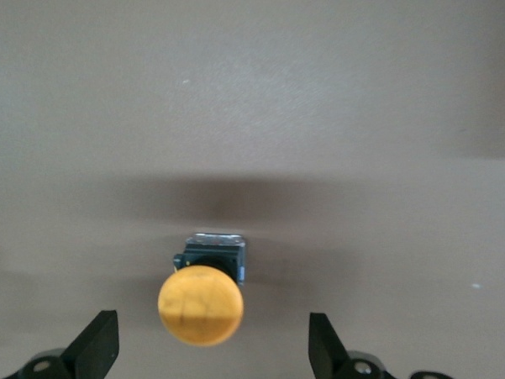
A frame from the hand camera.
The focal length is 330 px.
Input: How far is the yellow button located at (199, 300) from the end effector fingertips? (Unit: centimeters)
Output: 2.8 cm away.
